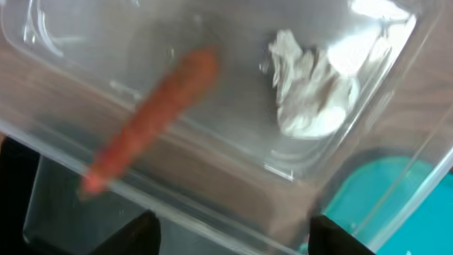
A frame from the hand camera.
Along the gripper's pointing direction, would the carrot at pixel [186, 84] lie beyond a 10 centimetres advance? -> yes
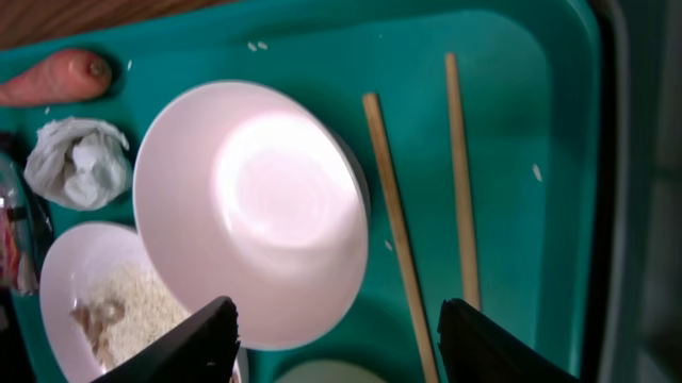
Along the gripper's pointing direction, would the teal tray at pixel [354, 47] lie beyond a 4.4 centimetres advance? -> yes
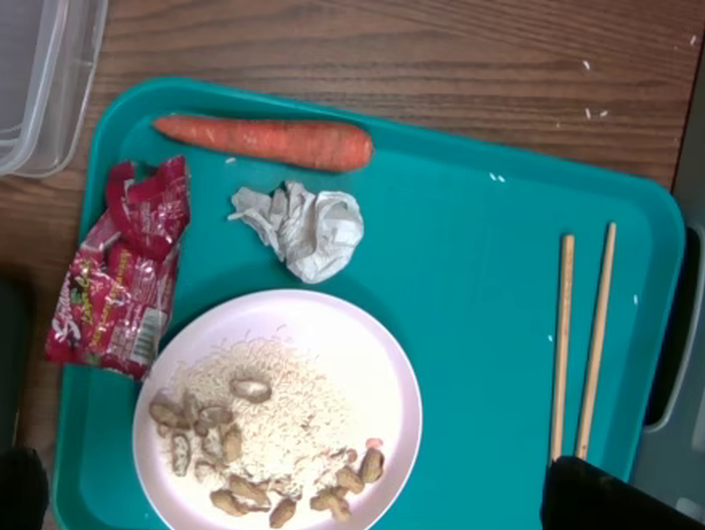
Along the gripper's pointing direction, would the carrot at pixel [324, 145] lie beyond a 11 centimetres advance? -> yes
